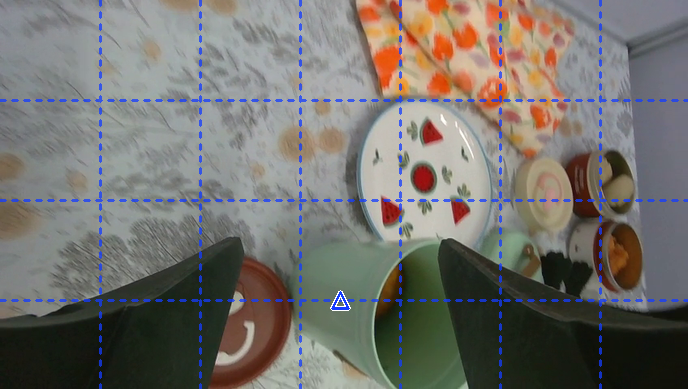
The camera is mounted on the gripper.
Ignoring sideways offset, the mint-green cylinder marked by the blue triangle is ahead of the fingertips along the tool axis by 0.022 metres.
